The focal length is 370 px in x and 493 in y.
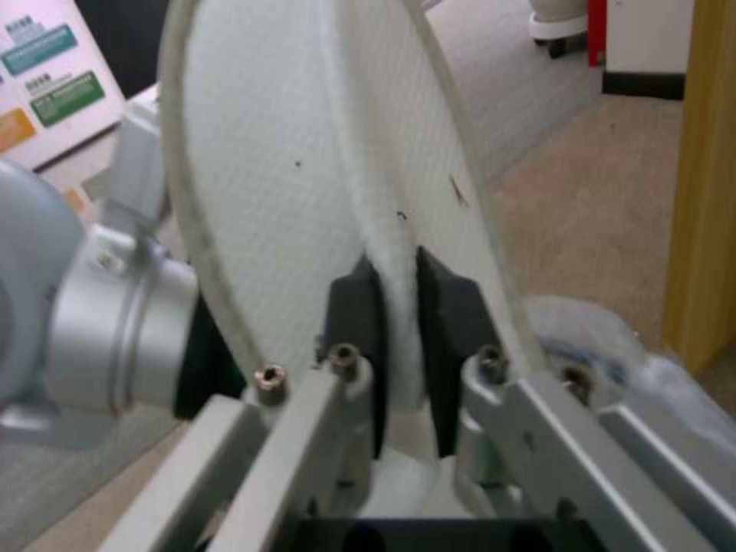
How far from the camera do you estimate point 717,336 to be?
0.48 m

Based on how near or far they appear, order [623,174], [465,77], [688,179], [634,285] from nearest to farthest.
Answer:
[688,179] → [634,285] → [623,174] → [465,77]

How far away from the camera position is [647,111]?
36.80 inches

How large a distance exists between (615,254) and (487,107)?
0.78 metres

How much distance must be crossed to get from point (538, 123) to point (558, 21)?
43.8 cm

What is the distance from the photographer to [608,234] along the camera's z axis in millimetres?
720

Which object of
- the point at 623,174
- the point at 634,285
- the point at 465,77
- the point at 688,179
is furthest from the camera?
the point at 465,77

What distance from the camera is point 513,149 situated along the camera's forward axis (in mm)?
1066

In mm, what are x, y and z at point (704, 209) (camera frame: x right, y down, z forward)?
(343, -51, 371)

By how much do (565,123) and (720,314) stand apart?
2.318ft

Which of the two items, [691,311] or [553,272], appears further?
[553,272]

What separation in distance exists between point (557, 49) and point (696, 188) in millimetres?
1232

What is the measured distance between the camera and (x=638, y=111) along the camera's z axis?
0.95 m

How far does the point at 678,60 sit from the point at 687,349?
0.72m

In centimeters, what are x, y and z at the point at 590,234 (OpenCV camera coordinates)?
(44.8, -6.4, 73.9)

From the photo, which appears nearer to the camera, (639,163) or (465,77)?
(639,163)

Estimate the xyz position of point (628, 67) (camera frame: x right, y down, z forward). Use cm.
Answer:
(70.2, -42.4, 98.4)

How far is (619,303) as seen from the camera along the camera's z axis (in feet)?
2.01

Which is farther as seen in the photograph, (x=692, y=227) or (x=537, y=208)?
(x=537, y=208)

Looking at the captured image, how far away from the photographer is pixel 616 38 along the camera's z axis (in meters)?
0.98

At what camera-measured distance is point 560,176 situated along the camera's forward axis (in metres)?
0.90

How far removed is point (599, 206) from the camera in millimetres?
777

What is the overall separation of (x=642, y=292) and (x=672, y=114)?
50.4 centimetres
